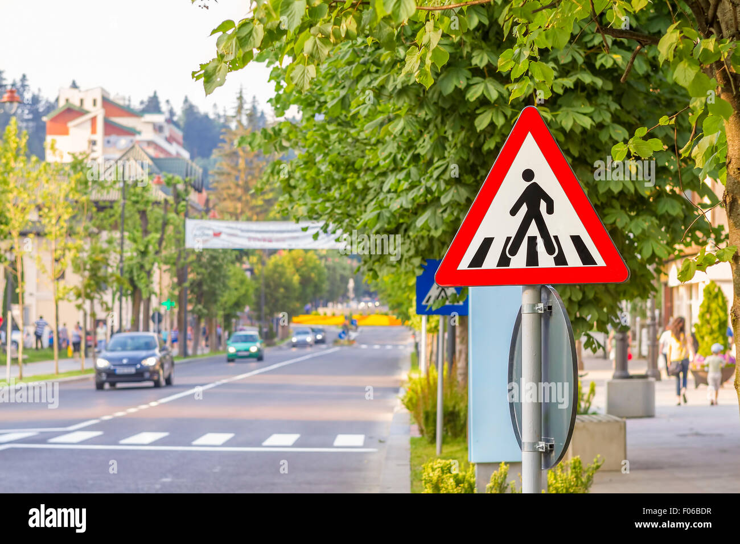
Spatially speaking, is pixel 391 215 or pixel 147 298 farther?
pixel 147 298

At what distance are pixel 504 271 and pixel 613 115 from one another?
210 inches

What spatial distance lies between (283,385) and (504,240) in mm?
27577

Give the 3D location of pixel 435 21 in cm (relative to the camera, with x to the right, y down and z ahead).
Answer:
(28, -107, 436)

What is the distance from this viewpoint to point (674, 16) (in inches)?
166

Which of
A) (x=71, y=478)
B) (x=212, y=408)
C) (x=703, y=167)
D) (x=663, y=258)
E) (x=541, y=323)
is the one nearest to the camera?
(x=541, y=323)

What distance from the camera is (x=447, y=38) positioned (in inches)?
298

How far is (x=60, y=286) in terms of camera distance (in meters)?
36.9

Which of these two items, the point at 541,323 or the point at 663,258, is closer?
the point at 541,323

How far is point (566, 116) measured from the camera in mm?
7996

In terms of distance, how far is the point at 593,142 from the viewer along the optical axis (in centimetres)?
866

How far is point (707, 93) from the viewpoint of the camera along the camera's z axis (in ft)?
12.1

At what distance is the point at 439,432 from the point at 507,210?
9.59m

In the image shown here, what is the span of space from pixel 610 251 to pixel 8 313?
25.6 metres

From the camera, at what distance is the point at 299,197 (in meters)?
12.1

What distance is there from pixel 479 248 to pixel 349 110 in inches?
255

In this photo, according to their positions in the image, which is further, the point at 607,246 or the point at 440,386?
the point at 440,386

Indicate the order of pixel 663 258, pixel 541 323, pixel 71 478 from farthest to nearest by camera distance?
pixel 71 478 → pixel 663 258 → pixel 541 323

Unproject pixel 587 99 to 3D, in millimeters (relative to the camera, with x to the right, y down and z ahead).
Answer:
(1840, -1460, 8625)

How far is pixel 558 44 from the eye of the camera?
13.8 feet

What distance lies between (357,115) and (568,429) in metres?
7.31

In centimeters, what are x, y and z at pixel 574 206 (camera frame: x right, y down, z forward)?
(79, -25, 394)
